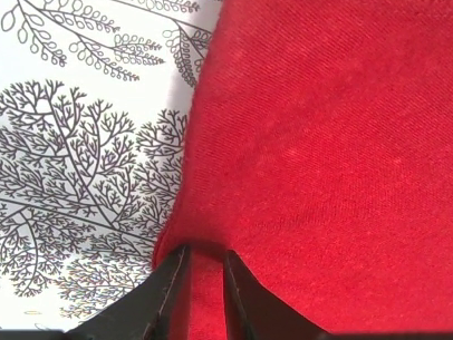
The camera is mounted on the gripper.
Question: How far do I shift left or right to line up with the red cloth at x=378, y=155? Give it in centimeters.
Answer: 5 to the right

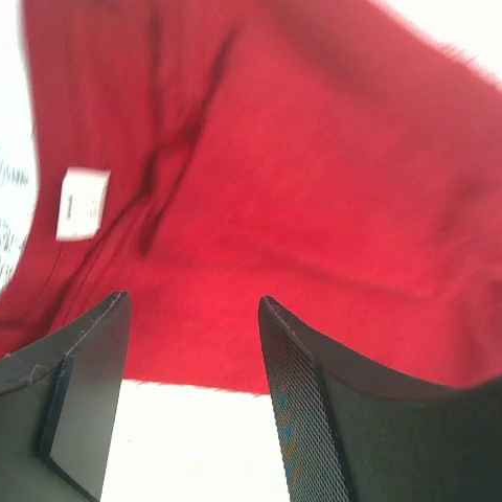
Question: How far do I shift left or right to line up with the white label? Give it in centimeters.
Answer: 4 to the left

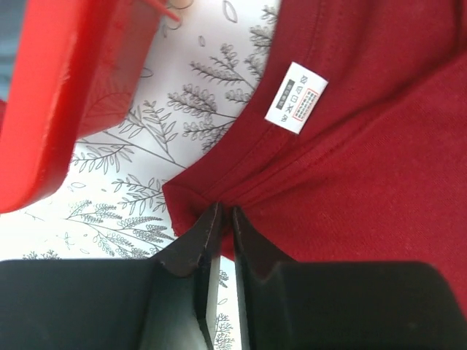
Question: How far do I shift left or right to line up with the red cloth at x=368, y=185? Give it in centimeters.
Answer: 7 to the right

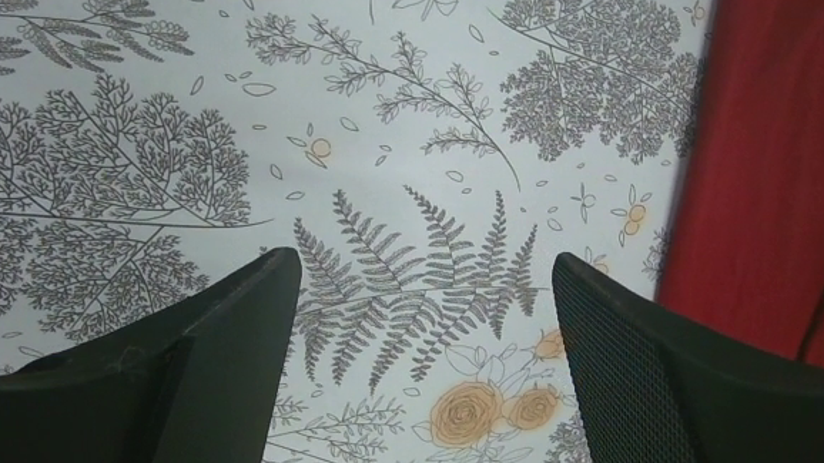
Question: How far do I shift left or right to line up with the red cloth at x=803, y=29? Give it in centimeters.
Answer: 18 to the right

